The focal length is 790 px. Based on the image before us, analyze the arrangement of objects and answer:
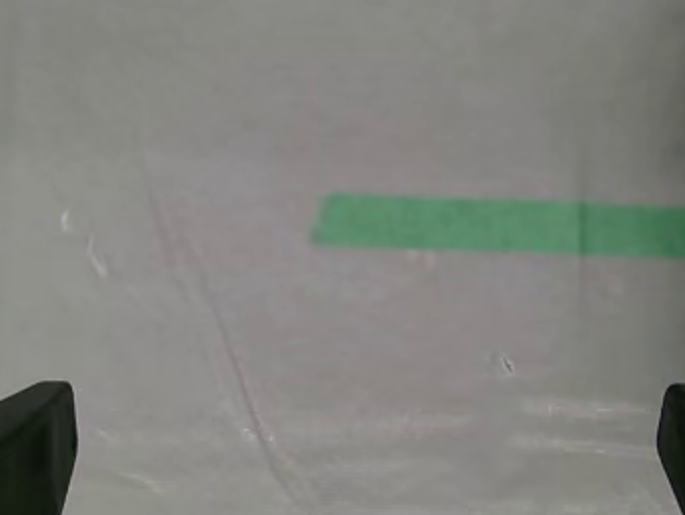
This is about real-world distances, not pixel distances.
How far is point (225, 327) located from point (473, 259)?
8.9 cm

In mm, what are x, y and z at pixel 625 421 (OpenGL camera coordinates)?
(96, -56, -273)

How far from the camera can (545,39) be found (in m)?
0.289

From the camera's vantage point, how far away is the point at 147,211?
0.270 metres

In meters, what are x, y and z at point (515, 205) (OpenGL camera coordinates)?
(0.060, 0.018, -0.280)

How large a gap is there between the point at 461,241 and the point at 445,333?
0.107ft

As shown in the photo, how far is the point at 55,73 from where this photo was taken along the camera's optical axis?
275 millimetres

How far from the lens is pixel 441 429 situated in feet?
0.879

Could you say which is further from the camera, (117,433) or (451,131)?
(451,131)

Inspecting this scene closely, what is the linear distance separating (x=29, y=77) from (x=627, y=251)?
0.720 ft

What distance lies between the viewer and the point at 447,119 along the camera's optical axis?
282mm

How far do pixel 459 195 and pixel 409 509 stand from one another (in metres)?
0.109

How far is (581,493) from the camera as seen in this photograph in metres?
0.269

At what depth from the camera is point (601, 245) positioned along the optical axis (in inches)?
11.03

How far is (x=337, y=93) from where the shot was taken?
0.281 meters

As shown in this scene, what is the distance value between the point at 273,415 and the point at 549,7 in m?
0.176

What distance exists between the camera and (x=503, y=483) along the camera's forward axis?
0.876 feet

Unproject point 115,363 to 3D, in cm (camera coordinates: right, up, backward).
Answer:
(-7.8, -3.6, -26.2)

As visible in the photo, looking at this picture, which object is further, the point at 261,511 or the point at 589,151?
the point at 589,151

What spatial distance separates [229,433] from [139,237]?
74mm

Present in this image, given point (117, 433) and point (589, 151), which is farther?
point (589, 151)
